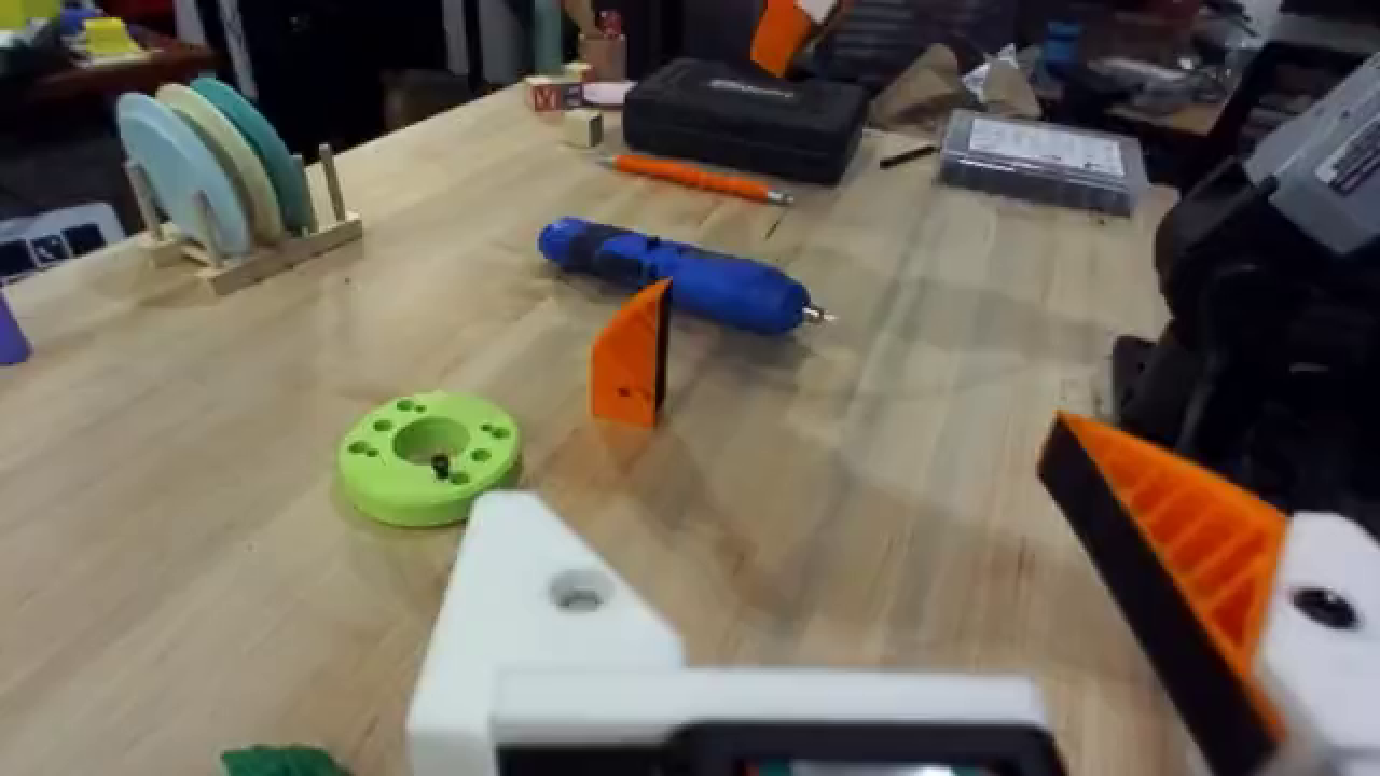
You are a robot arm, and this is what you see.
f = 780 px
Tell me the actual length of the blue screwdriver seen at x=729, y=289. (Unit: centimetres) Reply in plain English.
Around 22.1 cm long.
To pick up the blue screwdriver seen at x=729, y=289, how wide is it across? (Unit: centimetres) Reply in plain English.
About 4.2 cm, judging by the image.
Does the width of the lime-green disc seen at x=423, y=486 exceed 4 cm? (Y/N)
Y
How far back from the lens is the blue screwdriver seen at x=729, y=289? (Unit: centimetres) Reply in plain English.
Approximately 52.1 cm.
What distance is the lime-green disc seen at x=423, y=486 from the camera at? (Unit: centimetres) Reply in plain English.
It's roughly 37.4 cm from the lens.
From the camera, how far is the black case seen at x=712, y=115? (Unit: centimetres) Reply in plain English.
Roughly 77.3 cm from the viewpoint.
